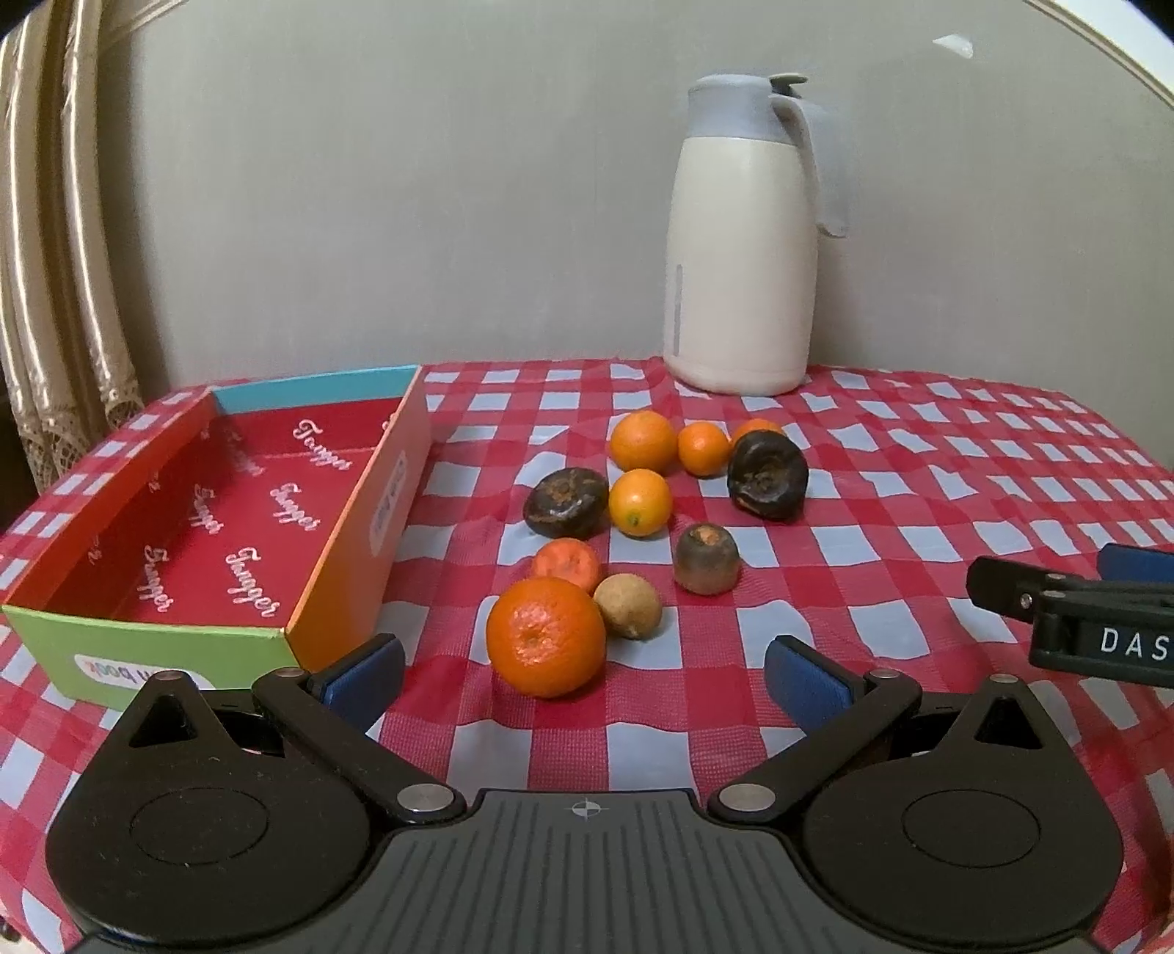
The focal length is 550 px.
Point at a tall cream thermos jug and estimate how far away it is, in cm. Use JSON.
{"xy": [760, 170], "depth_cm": 32.8}
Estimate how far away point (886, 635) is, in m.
0.205
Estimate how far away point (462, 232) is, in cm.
48.5
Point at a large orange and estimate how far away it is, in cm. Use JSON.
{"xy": [544, 627], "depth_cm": 17.5}
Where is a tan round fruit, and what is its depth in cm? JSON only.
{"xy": [625, 597], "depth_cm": 20.4}
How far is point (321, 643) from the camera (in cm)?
15.6
